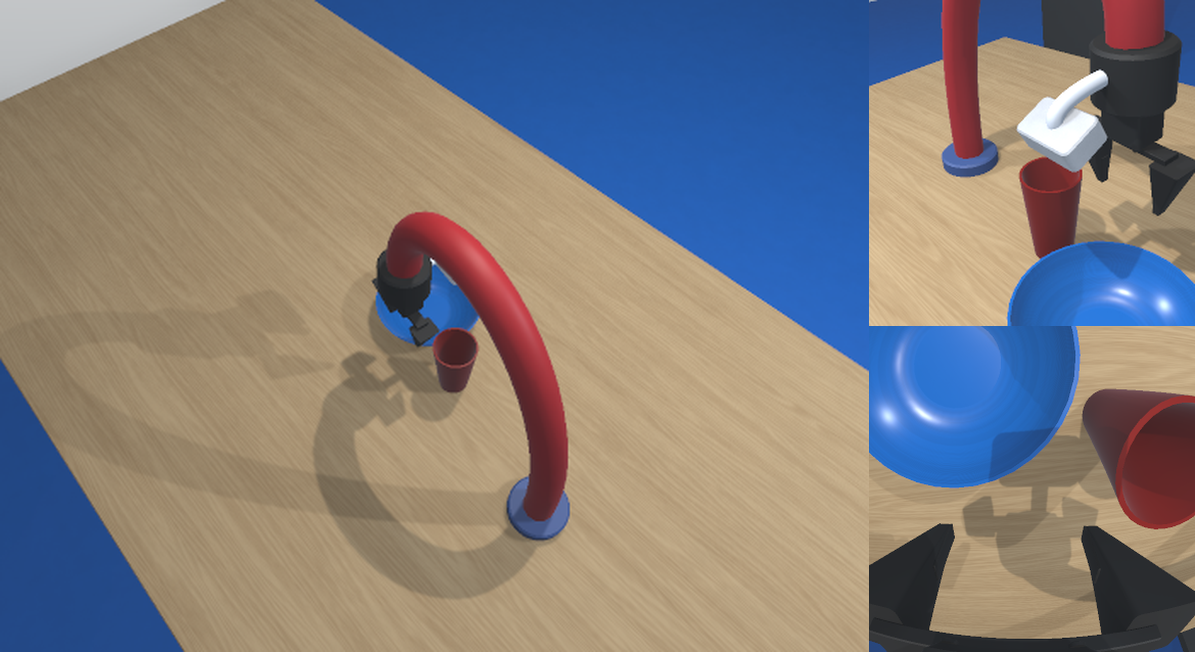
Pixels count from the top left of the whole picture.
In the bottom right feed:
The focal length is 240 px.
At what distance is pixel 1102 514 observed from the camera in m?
0.245

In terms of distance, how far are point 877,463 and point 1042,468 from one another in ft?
0.565

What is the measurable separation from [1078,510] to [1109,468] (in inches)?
5.45

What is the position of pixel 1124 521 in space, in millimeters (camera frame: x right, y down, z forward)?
(105, 37, 251)

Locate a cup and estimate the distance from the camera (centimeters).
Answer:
(1160, 453), 14.9 centimeters

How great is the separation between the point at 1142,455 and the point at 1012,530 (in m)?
0.155

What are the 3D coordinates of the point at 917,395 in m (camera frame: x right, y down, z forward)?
(-0.098, -0.081, 0.175)

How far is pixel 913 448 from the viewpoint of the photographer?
17.8cm

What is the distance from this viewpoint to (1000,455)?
177 mm

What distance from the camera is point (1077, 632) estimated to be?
0.380m

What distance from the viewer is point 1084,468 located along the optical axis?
0.218 metres

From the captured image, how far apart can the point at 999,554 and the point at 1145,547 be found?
18.4 cm

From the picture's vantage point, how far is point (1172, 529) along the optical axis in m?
0.260

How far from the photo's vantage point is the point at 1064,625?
364 millimetres

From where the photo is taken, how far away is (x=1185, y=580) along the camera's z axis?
0.319 m

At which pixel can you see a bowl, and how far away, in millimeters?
(957, 382), 173 millimeters
